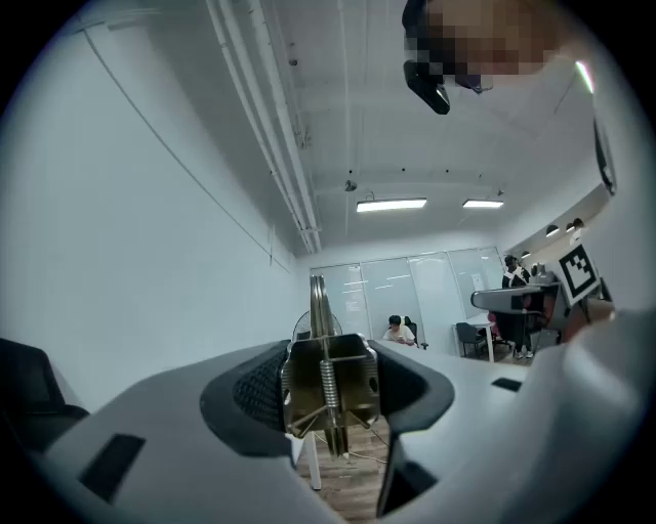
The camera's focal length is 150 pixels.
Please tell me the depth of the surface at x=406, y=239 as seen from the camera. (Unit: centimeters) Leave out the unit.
346.6
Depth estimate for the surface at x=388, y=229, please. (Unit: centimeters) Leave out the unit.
358.2
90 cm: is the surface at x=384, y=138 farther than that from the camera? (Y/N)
Y.
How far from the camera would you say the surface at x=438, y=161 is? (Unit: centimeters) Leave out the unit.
244.1
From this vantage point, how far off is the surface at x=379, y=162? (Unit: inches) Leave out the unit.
100.2
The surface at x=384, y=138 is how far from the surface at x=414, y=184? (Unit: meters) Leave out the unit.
1.174
